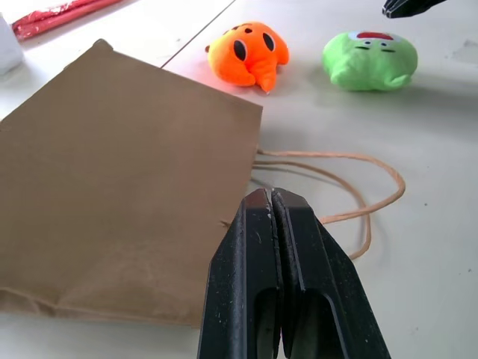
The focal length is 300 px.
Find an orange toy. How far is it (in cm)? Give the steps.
Location: (244, 56)
Edge pixels: (231, 82), (264, 24)
Size in pixels = sqrt((264 - 231)^2 + (82 - 24)^2) = 67 px
Real size ≈ 7.5 cm
Distance = focal length * real size / size in pixels = 300 * 7.5 / 67 = 33.6 cm
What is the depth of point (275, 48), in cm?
32.2
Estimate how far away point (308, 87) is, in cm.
32.8
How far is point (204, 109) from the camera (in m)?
0.249
